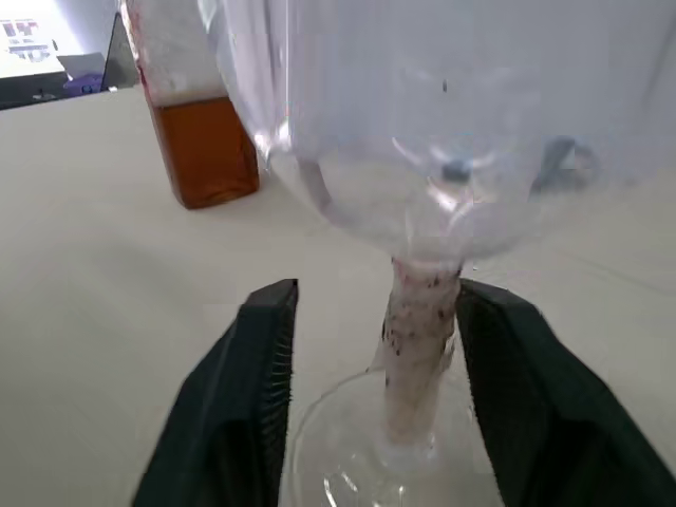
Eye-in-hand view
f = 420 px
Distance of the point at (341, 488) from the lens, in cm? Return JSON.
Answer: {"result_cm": 12.6}
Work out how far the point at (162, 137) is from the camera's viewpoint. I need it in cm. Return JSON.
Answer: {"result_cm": 24.9}
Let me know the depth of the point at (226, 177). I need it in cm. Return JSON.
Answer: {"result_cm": 27.2}
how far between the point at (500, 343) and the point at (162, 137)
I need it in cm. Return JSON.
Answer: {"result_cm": 23.5}
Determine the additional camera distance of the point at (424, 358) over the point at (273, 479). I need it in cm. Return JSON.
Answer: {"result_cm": 2.0}
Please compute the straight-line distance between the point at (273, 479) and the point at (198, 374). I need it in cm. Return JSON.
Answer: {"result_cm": 2.2}
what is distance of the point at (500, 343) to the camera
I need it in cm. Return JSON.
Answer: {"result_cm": 7.5}
